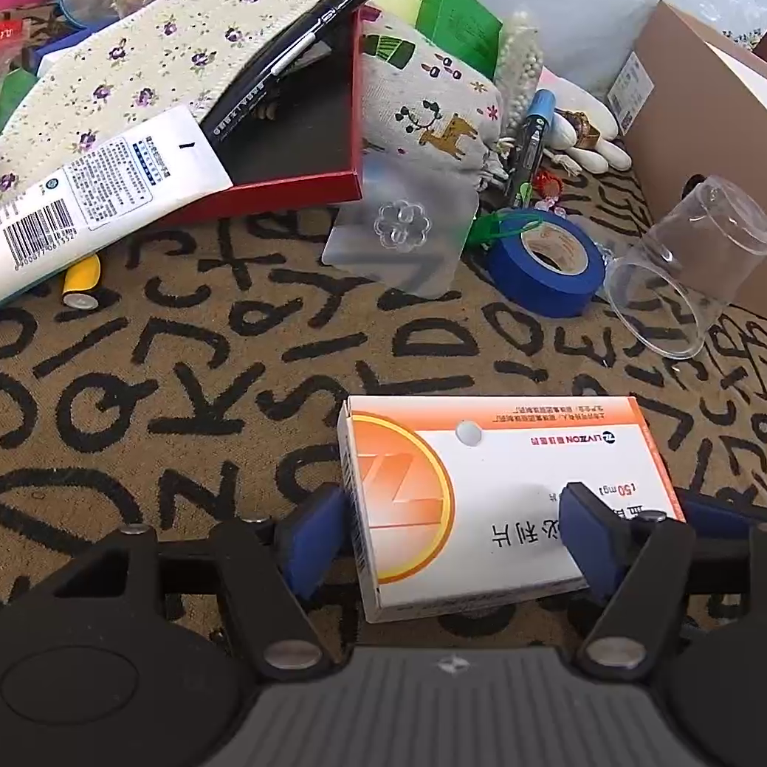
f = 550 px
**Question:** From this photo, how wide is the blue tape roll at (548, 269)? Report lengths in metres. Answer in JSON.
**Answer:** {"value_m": 0.052}

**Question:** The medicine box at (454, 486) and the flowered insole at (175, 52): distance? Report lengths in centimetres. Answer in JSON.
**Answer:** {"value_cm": 20.3}

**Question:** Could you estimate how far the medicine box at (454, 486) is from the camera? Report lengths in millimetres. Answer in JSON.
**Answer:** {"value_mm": 146}

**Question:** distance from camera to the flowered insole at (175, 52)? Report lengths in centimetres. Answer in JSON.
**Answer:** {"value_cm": 18.2}

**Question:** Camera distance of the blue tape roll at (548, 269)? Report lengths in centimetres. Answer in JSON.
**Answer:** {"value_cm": 24.3}

